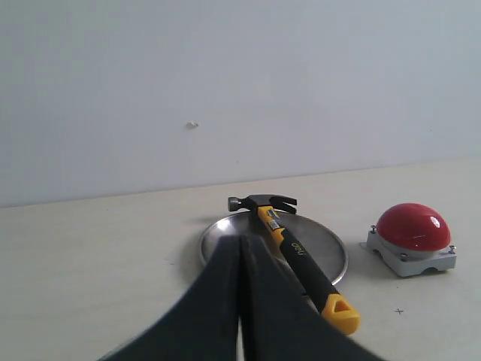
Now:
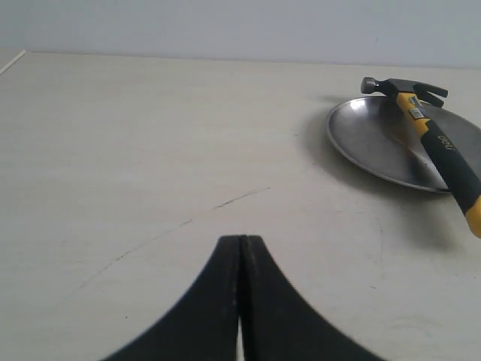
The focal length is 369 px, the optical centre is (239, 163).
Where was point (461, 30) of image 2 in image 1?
[300, 146]
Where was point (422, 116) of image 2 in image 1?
[277, 227]
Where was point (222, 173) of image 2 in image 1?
[92, 325]
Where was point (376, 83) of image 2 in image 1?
[239, 201]
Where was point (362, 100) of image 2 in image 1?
[228, 219]
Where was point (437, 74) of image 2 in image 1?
[291, 183]
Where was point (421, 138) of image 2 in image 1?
[279, 247]
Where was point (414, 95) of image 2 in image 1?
[271, 208]
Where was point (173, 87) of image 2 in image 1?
[40, 236]
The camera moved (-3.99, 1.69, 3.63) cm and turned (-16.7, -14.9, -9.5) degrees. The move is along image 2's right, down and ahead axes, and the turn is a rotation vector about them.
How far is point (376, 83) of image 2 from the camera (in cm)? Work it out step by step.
In image 1: (239, 201)
Lens distortion: small
Without the rotation = (239, 201) rotated by (16.7, 14.9, 9.5) degrees = (341, 100)
Parallax in x = 341 - 376 = -35 px
Pixels from centre = 341 - 239 = 102 px
Depth = (focal length * move right - pixels from centre * move ahead) / parallax = (369 * (-3.99) - 102 * 3.63) / (-35) = (-1472.31 - 370.26) / (-35) = -1842.57 / (-35) = 52.6 cm
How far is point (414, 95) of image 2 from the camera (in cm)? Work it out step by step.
In image 1: (271, 208)
Lens distortion: small
Without the rotation = (271, 208) rotated by (16.7, 14.9, 9.5) degrees = (374, 112)
Parallax in x = 374 - 414 = -40 px
Pixels from centre = 374 - 239 = 135 px
Depth = (focal length * move right - pixels from centre * move ahead) / parallax = (369 * (-3.99) - 135 * 3.63) / (-40) = (-1472.31 - 490.05) / (-40) = -1962.36 / (-40) = 49.1 cm
